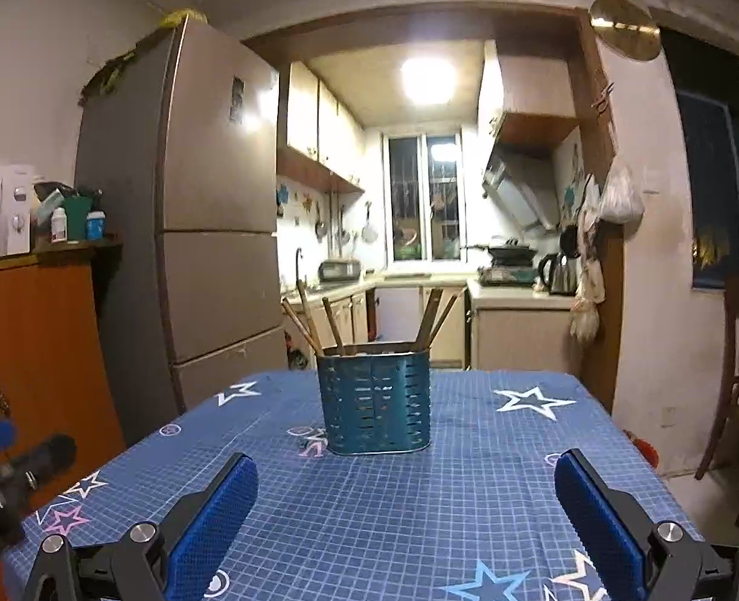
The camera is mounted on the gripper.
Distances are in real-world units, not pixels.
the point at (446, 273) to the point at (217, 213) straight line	259 cm
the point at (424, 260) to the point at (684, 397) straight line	272 cm
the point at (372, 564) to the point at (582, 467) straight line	26 cm
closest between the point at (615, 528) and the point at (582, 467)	the point at (615, 528)
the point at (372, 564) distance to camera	27 cm
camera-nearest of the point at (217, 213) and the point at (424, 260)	the point at (217, 213)
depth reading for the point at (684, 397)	114 cm
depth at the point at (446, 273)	336 cm
